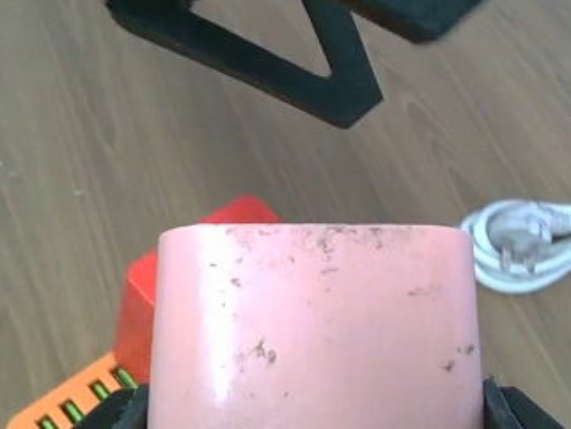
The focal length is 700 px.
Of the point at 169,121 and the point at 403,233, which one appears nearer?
the point at 403,233

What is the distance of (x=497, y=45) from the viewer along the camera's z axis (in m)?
0.56

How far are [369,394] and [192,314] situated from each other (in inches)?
0.93

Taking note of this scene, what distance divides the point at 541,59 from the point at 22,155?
41.6 centimetres

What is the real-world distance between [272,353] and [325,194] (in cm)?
31.6

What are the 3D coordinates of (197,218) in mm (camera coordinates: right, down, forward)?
(-45, 2, 361)

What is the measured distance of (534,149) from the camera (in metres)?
0.48

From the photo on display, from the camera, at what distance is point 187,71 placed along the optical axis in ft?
1.40

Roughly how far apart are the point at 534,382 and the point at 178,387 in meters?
0.32

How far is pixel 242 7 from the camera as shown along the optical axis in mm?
485

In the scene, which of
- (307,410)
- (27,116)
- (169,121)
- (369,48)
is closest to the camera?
(307,410)

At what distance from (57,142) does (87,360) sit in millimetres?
125

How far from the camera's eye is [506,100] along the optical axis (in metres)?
0.51

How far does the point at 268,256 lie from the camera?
87mm

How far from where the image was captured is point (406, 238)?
0.09m

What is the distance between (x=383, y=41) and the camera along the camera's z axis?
51.1 cm

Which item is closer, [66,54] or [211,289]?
[211,289]

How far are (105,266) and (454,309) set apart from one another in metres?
0.27

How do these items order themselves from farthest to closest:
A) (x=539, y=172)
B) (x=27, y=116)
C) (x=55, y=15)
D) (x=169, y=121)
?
(x=539, y=172) → (x=55, y=15) → (x=169, y=121) → (x=27, y=116)

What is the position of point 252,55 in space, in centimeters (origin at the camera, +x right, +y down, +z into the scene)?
(-0.9, -4.4, 19.3)

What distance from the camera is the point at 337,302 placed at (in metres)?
0.09

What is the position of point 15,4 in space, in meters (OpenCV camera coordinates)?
(-0.164, -0.127, 0.421)

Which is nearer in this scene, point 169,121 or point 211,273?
point 211,273
